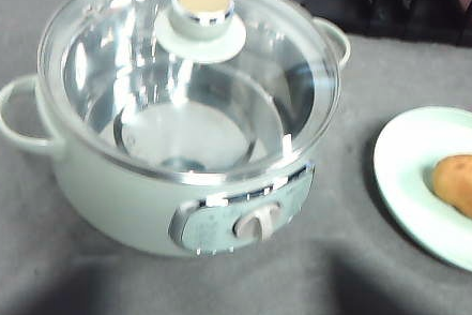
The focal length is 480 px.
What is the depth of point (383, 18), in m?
0.670
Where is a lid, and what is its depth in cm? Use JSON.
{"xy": [244, 101], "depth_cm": 51.2}
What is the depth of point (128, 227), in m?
0.378
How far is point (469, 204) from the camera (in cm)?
48.1
